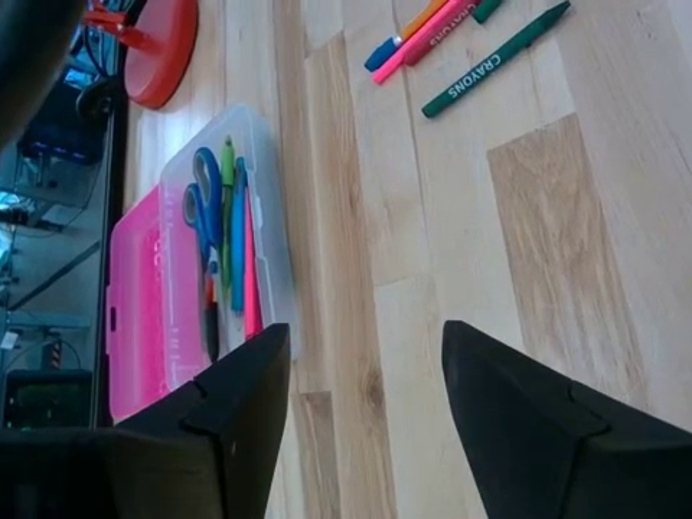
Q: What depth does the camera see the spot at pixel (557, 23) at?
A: 239 millimetres, roughly.
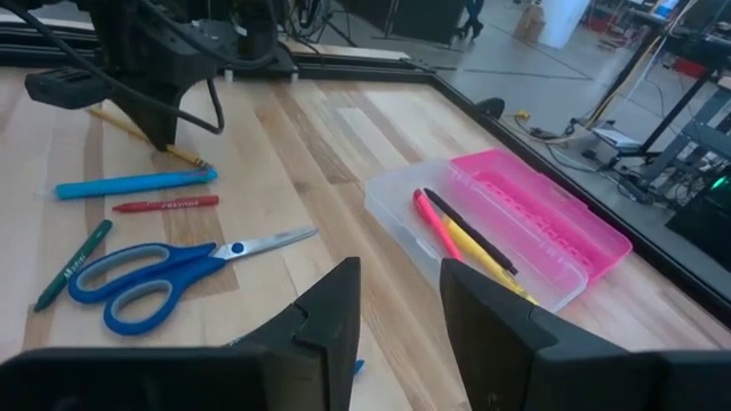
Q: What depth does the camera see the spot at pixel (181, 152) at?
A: 403 millimetres, roughly.
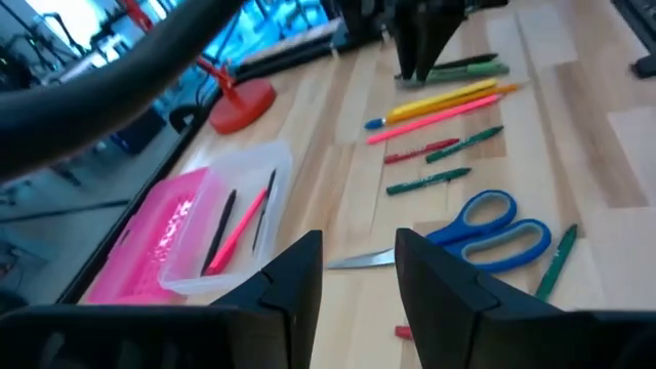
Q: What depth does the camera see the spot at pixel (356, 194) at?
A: 386 millimetres, roughly.
